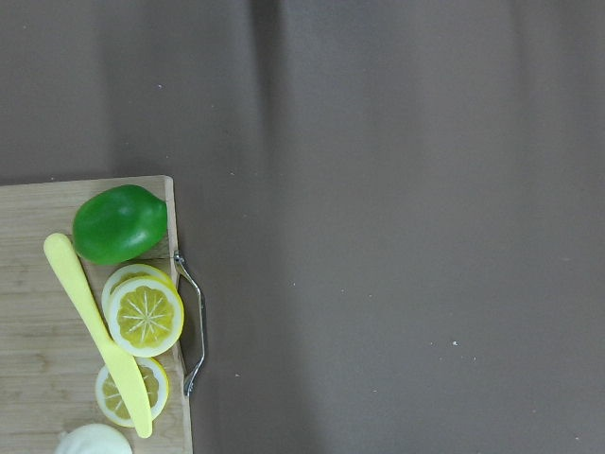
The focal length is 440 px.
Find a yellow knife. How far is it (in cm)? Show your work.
Location: (63, 260)
Opposite edges: (52, 234), (151, 427)
Size in the image = sqrt((151 - 52)^2 + (427 - 234)^2) = 217 px
Actual size: about 16.8 cm
Distance = focal length * actual size / size in the image = 440 * 16.8 / 217 = 34.1 cm
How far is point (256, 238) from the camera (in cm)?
35.2
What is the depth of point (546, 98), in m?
0.336
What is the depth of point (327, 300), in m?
0.351
